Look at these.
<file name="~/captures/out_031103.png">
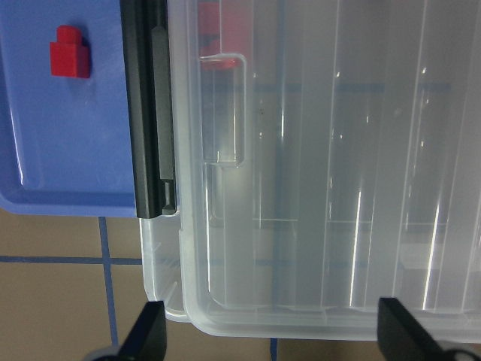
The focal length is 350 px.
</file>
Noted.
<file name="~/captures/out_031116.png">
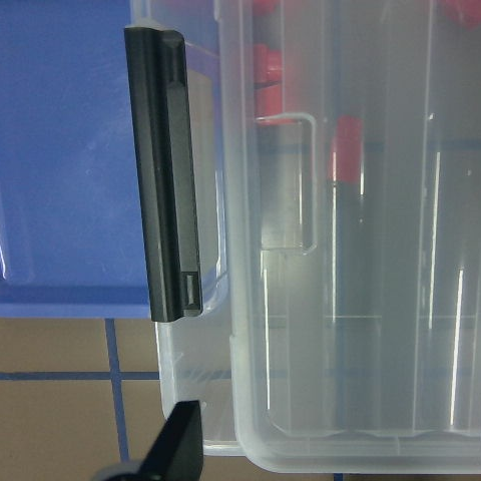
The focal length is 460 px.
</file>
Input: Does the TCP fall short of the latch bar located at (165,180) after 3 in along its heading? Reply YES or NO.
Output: YES
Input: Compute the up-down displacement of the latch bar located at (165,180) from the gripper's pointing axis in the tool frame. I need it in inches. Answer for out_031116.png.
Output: up 3.2
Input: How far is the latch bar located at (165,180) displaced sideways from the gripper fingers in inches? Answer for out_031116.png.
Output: left 3.9
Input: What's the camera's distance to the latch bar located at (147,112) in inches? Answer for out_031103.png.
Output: 10.6
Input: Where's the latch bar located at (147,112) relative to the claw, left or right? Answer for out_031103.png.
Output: left
